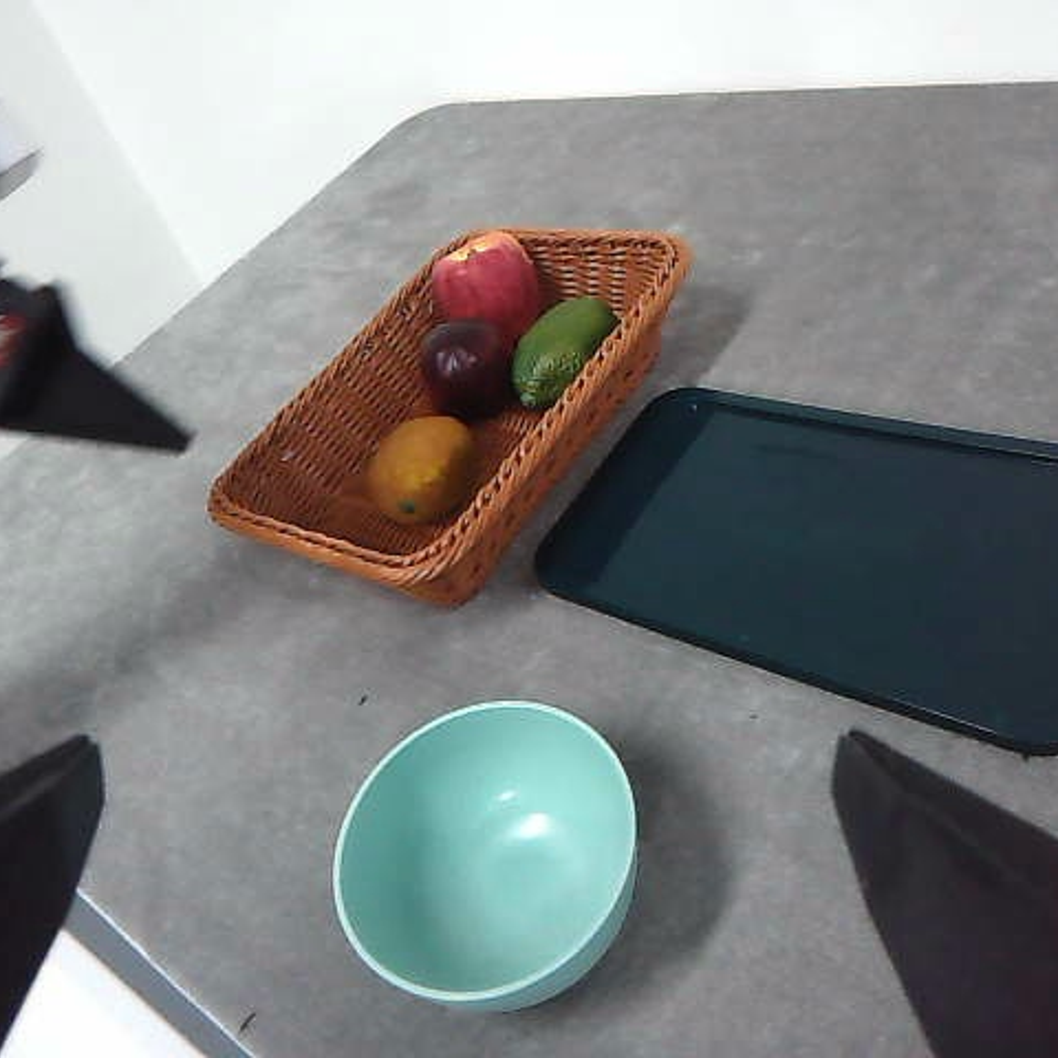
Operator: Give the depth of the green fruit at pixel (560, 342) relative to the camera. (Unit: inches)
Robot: I'd say 22.7 inches.
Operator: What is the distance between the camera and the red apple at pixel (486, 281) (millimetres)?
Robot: I'd say 630 millimetres.
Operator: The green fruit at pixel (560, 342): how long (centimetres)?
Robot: I'd put the green fruit at pixel (560, 342) at 7.4 centimetres.
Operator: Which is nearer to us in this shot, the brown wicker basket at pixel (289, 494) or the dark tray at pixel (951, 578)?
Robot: I'd say the dark tray.
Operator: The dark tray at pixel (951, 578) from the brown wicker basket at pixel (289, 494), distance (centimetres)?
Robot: Best guess: 36.9 centimetres.
